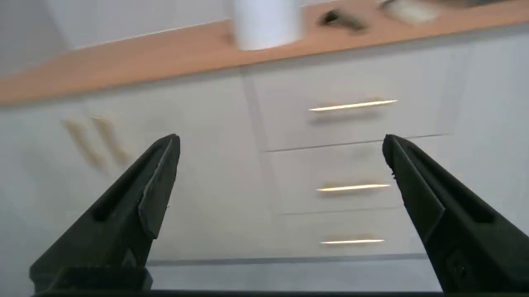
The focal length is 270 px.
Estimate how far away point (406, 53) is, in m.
0.489
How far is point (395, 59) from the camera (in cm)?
49.8
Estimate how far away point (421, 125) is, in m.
0.574
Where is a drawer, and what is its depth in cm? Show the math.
Position in the image: (350, 78)
Opposite edges: (259, 105), (443, 87)
Span in the image = √((443 − 259)² + (105 − 87)²) = 185 px
Real span ≈ 36.6 cm
Distance from the camera = focal length × real span ÷ span in the image = 270 × 36.6 ÷ 185 = 53.4 cm
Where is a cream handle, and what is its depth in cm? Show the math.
Position in the image: (103, 124)
Opposite edges: (99, 117), (124, 164)
Span in the image = √((124 − 99)² + (164 − 117)²) = 53 px
Real span ≈ 13.5 cm
Distance from the camera = focal length × real span ÷ span in the image = 270 × 13.5 ÷ 53 = 68.8 cm
